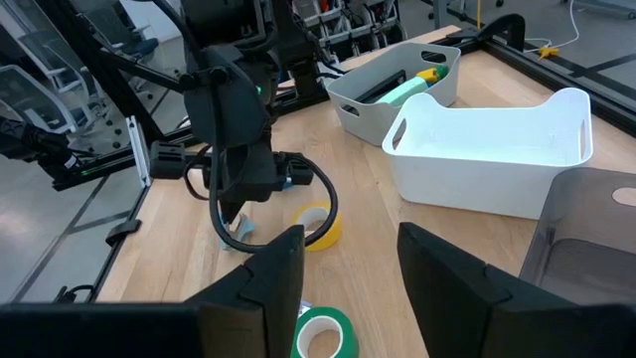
camera-to-white bin at column 535, row 140 distance (m) = 0.394
the yellow roll at column 312, row 214 separation from fingertips (m) = 0.316
required lateral move for the white bin at column 535, row 140 = right
